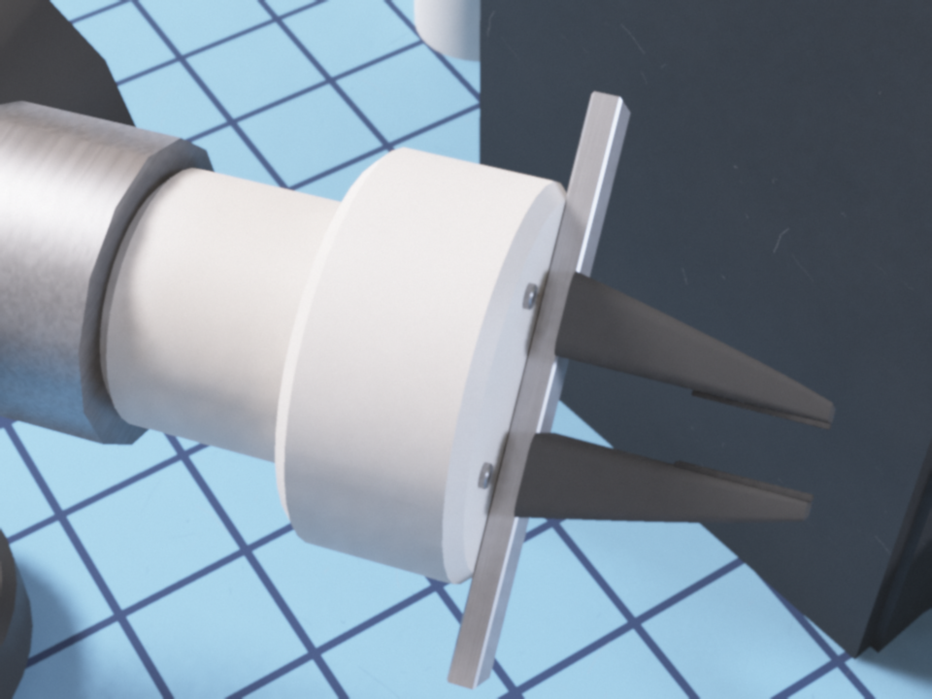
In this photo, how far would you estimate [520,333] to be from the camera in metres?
0.326

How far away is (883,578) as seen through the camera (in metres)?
0.552

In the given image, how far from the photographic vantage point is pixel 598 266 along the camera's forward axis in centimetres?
58.7

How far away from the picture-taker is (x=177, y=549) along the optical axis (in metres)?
0.621

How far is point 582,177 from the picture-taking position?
33.5 cm

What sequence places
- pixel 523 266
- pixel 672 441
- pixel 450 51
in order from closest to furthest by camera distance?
pixel 523 266 < pixel 672 441 < pixel 450 51

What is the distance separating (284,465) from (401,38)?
1.642 feet

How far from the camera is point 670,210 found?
535 mm

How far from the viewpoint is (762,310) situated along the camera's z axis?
20.67 inches

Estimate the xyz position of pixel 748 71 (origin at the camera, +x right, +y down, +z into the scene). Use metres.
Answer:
(0.076, -0.075, 0.471)

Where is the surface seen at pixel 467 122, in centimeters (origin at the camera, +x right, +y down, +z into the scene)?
(0.1, -9.8, 75.7)

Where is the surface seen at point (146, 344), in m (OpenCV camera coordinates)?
(-0.061, -0.001, 0.333)

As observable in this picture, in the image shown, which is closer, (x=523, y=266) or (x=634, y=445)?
(x=523, y=266)

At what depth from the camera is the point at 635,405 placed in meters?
0.617

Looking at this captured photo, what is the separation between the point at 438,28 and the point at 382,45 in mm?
29

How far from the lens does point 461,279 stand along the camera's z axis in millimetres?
309

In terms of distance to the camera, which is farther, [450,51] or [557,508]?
[450,51]

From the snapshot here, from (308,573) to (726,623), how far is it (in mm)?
146

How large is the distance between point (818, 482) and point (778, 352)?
48 millimetres

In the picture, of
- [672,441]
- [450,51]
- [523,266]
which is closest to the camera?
[523,266]

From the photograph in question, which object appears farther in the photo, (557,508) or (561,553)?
(561,553)

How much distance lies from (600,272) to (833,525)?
11.3 cm

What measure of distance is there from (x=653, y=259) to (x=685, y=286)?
0.014 m
